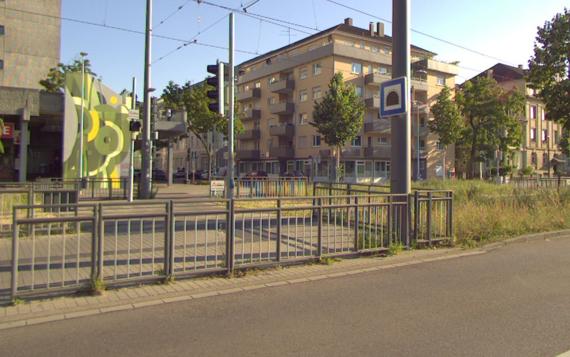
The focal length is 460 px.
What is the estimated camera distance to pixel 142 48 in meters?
20.7

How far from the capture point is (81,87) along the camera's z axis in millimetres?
34348

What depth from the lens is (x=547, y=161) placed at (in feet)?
251

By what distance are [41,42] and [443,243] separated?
178 feet

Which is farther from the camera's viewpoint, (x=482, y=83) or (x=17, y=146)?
(x=482, y=83)

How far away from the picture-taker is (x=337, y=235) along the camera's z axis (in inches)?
352

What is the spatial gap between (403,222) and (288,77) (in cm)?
5099

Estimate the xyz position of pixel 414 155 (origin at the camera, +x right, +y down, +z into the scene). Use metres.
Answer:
(14.14, -2.37, 48.80)

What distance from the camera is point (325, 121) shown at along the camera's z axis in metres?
23.9

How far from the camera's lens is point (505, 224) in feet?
30.9

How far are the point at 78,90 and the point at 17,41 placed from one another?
21899 millimetres

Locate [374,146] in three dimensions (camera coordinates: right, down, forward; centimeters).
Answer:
(1038, -352, 5238)

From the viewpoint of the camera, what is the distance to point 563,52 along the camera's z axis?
1420cm

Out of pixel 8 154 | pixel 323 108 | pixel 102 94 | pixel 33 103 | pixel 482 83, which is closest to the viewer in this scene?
pixel 323 108

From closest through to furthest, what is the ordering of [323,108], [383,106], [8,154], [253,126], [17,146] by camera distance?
[383,106], [323,108], [17,146], [8,154], [253,126]

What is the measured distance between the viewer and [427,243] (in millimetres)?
7992

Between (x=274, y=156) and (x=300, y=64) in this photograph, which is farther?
(x=274, y=156)

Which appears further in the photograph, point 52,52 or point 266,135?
point 266,135

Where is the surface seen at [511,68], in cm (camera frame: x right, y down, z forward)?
(3933, -1833, 7636)

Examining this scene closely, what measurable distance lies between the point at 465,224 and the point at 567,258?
2.23 m

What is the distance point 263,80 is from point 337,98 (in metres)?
41.7

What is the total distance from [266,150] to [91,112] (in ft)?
100

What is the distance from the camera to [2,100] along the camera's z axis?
103 ft
